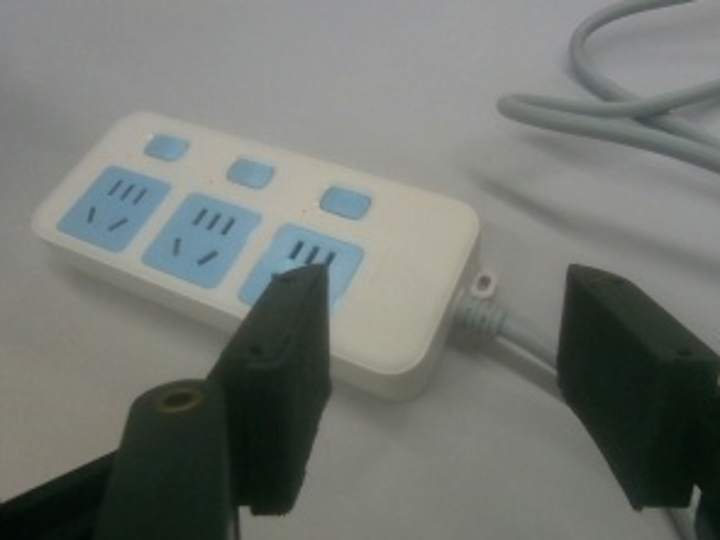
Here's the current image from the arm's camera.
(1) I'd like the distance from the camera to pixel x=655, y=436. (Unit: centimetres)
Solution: 7 centimetres.
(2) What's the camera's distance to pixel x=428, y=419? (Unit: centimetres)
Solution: 18 centimetres.
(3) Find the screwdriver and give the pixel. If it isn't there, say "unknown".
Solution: unknown
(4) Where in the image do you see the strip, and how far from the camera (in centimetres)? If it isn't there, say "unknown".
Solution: x=250, y=252, 19 centimetres
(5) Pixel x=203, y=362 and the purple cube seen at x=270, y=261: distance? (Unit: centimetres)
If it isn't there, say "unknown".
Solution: unknown
